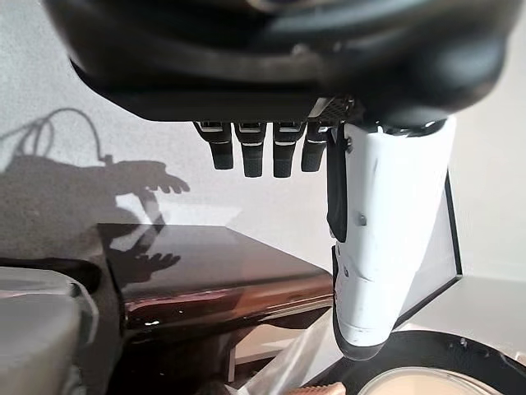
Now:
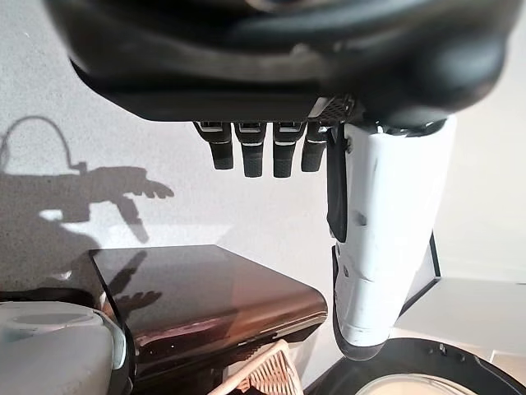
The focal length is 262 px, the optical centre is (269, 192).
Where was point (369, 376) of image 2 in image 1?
[381, 367]
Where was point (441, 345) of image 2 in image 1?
[463, 339]
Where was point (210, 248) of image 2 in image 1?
[220, 230]
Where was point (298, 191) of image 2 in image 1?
[313, 176]
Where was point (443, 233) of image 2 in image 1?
[467, 228]
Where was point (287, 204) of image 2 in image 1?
[301, 189]
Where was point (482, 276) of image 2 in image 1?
[508, 276]
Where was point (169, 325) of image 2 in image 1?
[164, 293]
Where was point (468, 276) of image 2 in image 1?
[492, 275]
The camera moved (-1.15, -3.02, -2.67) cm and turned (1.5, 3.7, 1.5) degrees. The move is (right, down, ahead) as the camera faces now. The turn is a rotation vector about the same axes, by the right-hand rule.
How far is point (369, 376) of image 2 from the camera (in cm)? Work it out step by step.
Same point in image 1: (381, 367)
Lens distortion: small
Without the rotation = (381, 367) rotated by (-1.5, -3.7, -1.5) degrees = (368, 370)
Parallax in y = 370 - 376 = -6 px, too small to triangulate
Depth by eye ≈ 51.6 cm
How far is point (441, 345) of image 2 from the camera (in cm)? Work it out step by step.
Same point in image 1: (463, 339)
Lens distortion: small
Without the rotation = (463, 339) rotated by (-1.5, -3.7, -1.5) degrees = (444, 337)
Parallax in y = 337 - 345 = -8 px, too small to triangulate
Depth by eye ≈ 49.5 cm
